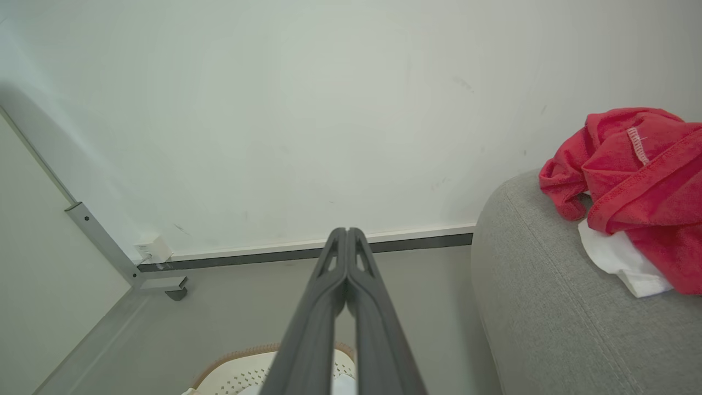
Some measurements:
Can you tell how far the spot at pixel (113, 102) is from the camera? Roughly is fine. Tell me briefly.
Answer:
Measured from the camera, the spot at pixel (113, 102) is 27in away.
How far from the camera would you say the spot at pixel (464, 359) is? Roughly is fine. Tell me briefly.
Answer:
In camera coordinates, the spot at pixel (464, 359) has a depth of 21in.
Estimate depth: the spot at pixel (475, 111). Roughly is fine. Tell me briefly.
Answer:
The estimated depth of the spot at pixel (475, 111) from the camera is 23in.
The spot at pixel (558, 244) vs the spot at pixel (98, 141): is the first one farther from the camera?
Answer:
no
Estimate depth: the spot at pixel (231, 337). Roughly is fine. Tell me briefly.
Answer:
Looking through the camera, the spot at pixel (231, 337) is about 28in away.
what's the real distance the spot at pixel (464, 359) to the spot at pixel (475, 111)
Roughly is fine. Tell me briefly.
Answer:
Going straight from the spot at pixel (464, 359) to the spot at pixel (475, 111) covers 20in.
